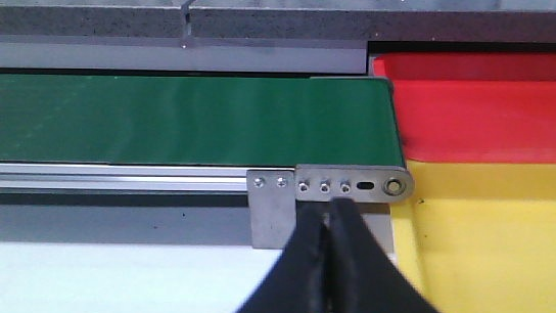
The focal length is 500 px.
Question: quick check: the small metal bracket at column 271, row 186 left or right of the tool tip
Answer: left

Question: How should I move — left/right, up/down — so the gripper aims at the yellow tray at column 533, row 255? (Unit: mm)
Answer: right 143 mm and down 156 mm

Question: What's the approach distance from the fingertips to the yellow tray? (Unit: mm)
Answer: 202 mm

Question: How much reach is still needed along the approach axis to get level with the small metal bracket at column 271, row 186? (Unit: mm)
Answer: 206 mm

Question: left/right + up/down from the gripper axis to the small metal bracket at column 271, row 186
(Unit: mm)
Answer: left 41 mm and down 104 mm

